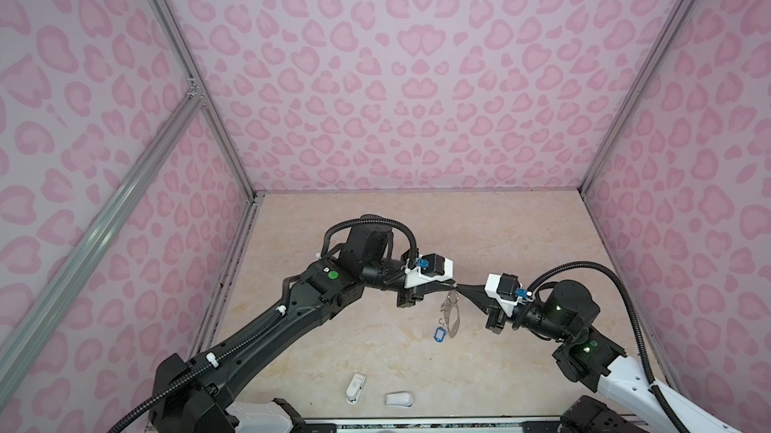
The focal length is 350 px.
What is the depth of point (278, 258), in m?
1.058
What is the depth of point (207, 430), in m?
0.403
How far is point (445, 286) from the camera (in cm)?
64.2
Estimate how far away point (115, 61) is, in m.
0.694
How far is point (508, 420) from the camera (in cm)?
78.2
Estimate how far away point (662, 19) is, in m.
0.838
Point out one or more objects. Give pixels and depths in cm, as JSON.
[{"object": "white rounded plastic piece", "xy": [397, 399], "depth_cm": 78.6}, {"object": "white clip device", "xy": [354, 390], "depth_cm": 78.4}]
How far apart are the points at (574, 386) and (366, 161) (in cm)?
85.6
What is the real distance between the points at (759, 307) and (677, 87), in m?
0.525
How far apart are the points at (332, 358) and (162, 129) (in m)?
0.680
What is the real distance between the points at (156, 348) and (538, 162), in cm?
119.9
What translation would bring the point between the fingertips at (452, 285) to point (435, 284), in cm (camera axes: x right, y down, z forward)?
-3.8, -0.9, -4.0
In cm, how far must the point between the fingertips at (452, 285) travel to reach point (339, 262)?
22.3
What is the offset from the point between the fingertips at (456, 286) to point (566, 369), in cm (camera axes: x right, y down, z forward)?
16.4, 11.7, -9.9
